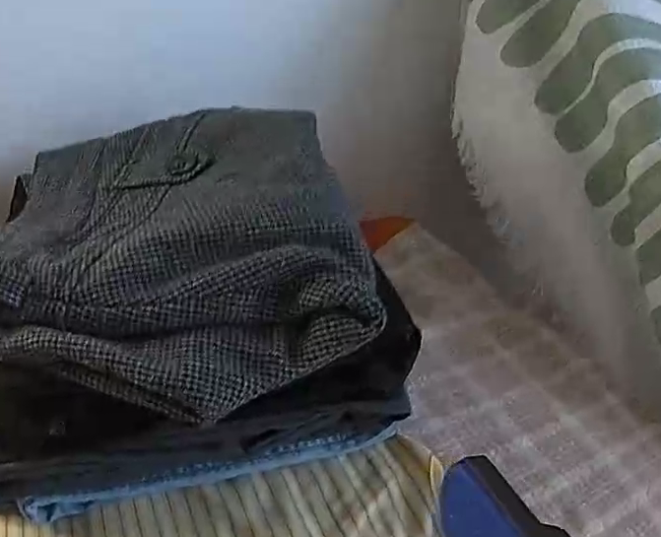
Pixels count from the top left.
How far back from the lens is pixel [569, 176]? 48.9cm
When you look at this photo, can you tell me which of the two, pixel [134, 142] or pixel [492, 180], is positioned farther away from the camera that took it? pixel [492, 180]
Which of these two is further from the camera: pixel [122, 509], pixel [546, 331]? pixel [546, 331]
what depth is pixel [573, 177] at 48.8cm
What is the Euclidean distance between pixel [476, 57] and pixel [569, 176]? 13.4cm
